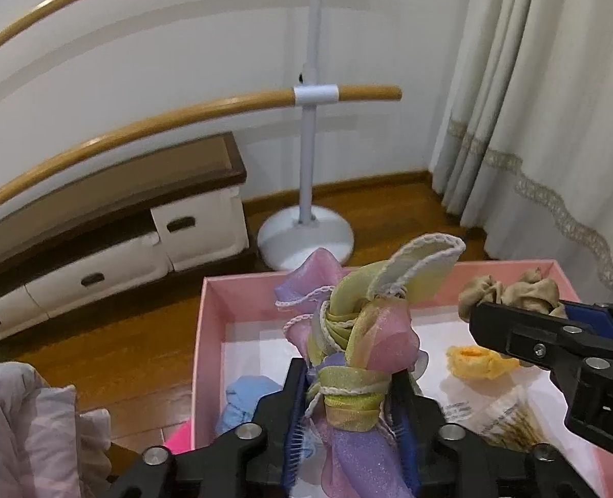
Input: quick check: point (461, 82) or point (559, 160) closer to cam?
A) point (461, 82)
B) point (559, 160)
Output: B
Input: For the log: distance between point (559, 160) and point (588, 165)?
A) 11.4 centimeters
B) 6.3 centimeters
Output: A
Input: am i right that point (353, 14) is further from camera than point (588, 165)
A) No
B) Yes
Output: B
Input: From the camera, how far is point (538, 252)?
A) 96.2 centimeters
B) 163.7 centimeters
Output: A
